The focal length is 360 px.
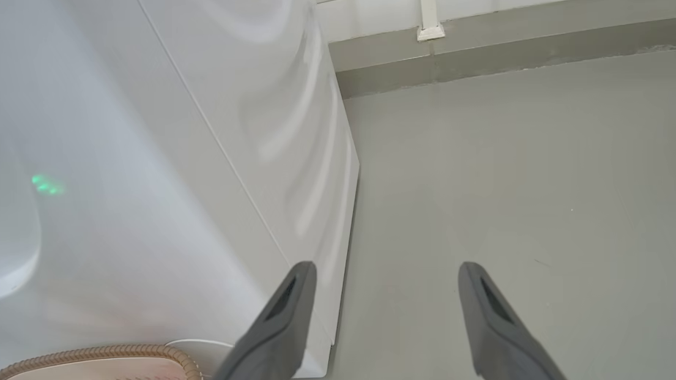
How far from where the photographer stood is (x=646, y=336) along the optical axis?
336 millimetres

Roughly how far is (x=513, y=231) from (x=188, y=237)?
431 mm

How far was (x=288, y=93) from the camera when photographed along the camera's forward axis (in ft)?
1.270

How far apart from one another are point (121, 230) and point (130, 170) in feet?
0.195

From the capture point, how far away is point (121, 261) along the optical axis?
0.892 feet

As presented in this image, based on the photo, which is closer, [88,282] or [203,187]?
[203,187]

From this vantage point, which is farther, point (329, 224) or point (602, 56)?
point (602, 56)

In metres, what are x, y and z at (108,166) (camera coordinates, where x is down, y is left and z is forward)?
(-0.013, 0.127, 0.211)

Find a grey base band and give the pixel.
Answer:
(565,31)

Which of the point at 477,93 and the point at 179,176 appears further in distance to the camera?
the point at 477,93

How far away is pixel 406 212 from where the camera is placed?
0.579 metres

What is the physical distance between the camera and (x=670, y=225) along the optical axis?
1.388 feet

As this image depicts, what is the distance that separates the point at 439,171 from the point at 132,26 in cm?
52.7

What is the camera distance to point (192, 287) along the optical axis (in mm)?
285

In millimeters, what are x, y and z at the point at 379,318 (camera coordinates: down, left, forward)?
(166, -55, 449)

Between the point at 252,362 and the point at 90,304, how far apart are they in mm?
329

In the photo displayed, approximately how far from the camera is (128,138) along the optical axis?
0.196m

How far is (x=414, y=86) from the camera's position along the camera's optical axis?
2.926 feet
